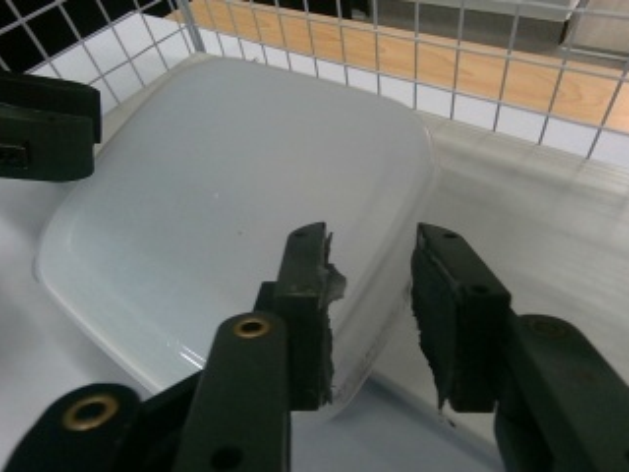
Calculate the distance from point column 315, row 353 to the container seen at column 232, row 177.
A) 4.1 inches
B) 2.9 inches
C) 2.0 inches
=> A) 4.1 inches
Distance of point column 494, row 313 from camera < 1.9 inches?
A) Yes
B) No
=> B) No
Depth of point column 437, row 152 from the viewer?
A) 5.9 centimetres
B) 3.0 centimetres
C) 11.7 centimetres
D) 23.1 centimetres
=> D) 23.1 centimetres
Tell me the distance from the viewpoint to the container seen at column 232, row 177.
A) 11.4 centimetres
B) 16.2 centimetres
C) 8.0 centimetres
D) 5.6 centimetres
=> B) 16.2 centimetres
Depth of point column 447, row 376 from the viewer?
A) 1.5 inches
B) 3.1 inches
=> B) 3.1 inches
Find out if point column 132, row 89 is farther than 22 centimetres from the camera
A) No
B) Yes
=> B) Yes
